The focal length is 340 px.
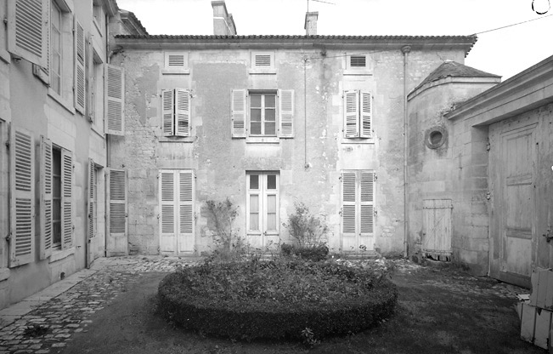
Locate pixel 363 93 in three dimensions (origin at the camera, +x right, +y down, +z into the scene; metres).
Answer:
(2.56, -2.45, 10.10)

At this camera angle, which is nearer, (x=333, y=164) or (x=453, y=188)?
(x=453, y=188)

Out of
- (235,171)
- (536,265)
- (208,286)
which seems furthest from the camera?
(235,171)

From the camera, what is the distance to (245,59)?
33.3ft

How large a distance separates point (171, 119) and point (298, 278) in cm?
661

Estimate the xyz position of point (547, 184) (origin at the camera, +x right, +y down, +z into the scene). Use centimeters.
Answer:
(467, 12, 593)

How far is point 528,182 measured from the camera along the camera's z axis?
21.1 feet

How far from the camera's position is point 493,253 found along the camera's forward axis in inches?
287

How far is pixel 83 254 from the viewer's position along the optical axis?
791 cm

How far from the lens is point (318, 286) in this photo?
4938mm

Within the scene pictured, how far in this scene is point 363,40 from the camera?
1000 centimetres

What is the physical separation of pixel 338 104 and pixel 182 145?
4.74 m

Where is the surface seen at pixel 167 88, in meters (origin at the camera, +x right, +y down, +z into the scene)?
(-3.18, -2.57, 10.09)

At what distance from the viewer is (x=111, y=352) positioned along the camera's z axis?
3811mm

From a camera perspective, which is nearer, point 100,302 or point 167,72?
point 100,302

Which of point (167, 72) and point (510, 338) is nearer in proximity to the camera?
point (510, 338)

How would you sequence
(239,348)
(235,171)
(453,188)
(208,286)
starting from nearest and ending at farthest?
1. (239,348)
2. (208,286)
3. (453,188)
4. (235,171)

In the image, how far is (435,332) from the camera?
4.37m

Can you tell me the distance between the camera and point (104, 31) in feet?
31.8

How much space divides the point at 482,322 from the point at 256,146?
6.97 m

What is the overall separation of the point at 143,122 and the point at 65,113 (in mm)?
3081

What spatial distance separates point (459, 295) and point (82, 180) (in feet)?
26.6

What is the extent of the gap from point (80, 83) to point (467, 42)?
1022 cm
